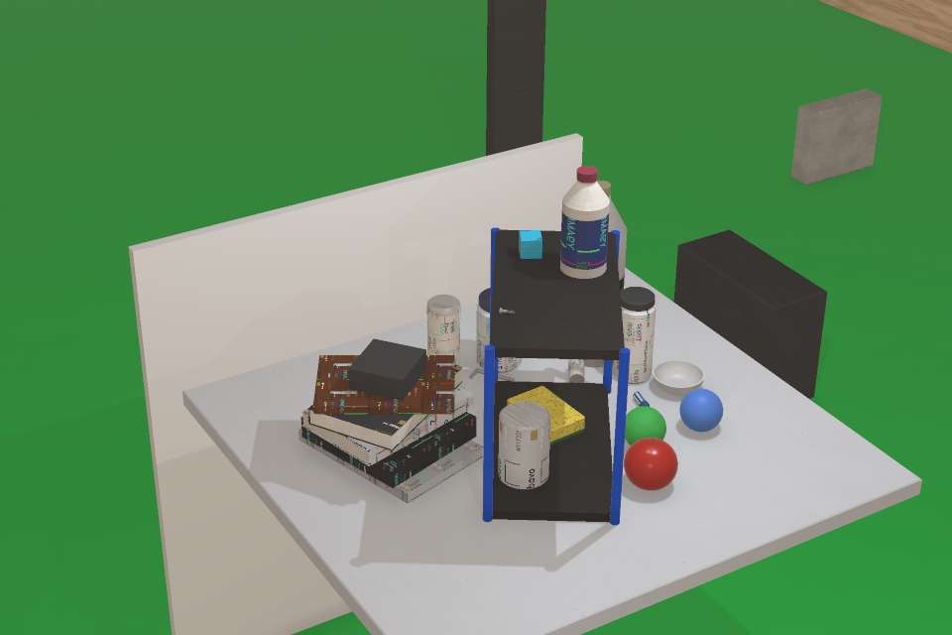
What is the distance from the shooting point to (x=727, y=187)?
195.41 inches

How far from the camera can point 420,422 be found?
97.48 inches

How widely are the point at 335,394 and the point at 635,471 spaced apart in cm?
45.0

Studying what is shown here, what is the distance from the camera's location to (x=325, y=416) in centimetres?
245.0

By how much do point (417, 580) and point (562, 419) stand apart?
1.287 feet

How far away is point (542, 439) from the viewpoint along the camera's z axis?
2411 millimetres

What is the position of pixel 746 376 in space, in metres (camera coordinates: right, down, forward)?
(0.440, 0.096, 2.744)

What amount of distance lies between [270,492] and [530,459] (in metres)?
0.385

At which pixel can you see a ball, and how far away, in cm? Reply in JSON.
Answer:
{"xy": [701, 410], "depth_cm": 256.5}

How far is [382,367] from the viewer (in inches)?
96.95

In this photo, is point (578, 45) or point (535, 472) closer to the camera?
point (535, 472)

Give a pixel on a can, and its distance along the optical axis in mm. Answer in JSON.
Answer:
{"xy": [524, 444], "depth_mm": 2404}

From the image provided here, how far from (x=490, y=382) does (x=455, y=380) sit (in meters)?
0.269

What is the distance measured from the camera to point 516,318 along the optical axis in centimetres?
233.2

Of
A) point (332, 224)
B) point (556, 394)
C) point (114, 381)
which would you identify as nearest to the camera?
point (556, 394)

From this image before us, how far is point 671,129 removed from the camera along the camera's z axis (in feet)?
17.438

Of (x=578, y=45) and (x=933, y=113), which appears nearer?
(x=933, y=113)

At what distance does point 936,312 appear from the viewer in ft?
14.245

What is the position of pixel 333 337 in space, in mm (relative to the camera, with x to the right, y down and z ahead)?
(-253, 36, 2992)
